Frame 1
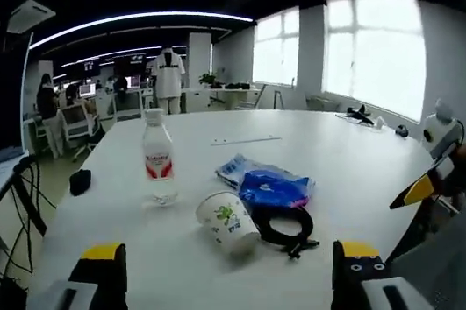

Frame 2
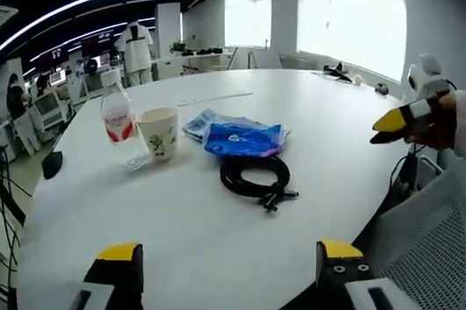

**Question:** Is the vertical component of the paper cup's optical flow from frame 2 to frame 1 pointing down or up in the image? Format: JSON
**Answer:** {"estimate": "down"}

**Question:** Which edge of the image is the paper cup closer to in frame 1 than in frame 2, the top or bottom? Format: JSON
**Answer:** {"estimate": "bottom"}

